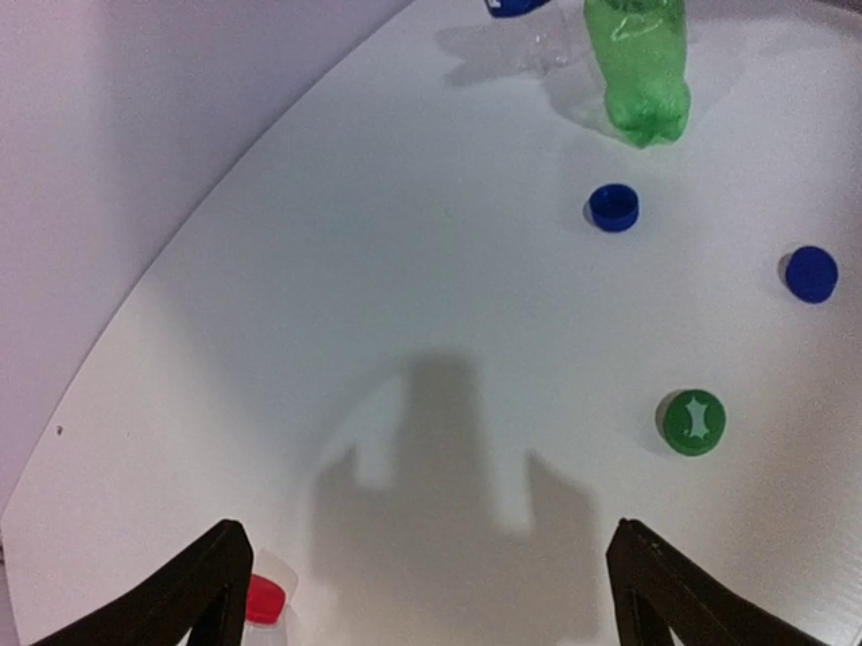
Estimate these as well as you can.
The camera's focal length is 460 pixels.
Using the usual image convention with the origin at the top-left corner, which has a greater row index: the red cap at pixel x=267, y=599 or the green cap at pixel x=695, y=420?
=> the red cap
Suppose this photo were printed on window glass so it reads correctly from indoors. Seen from indoors, is the red cap at pixel x=267, y=599 to the left or right of the green bottle at pixel x=636, y=34?
=> left
If the gripper were directly over the red cap at pixel x=267, y=599 but should be over the green bottle at pixel x=636, y=34, which way should it shift to correct the error, right or left?
=> right
